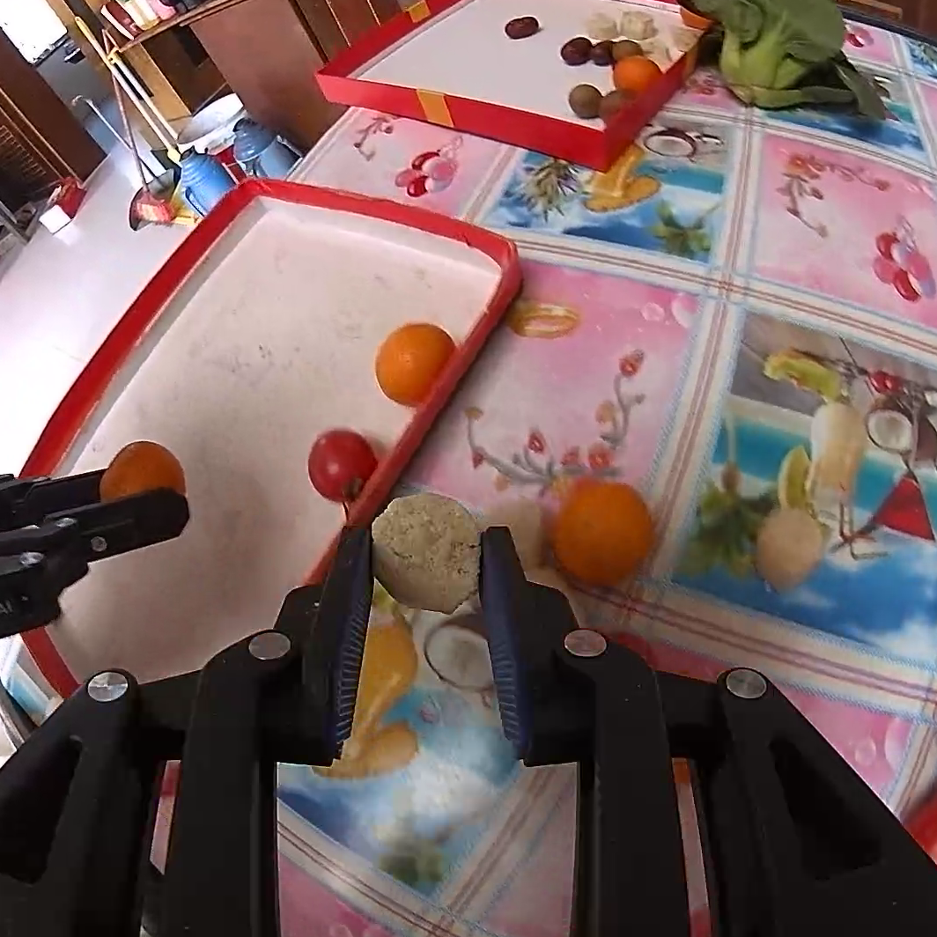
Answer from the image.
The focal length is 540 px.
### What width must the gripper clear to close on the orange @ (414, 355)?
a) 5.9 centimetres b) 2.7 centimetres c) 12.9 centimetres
b) 2.7 centimetres

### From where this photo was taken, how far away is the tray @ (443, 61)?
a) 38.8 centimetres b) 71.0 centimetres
a) 38.8 centimetres

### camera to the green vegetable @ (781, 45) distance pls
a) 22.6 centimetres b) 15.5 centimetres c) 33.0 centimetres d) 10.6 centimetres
a) 22.6 centimetres

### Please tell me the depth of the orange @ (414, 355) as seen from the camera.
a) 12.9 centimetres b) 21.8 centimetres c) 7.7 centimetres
b) 21.8 centimetres

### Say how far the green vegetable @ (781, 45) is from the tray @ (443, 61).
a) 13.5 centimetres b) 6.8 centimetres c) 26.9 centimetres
c) 26.9 centimetres

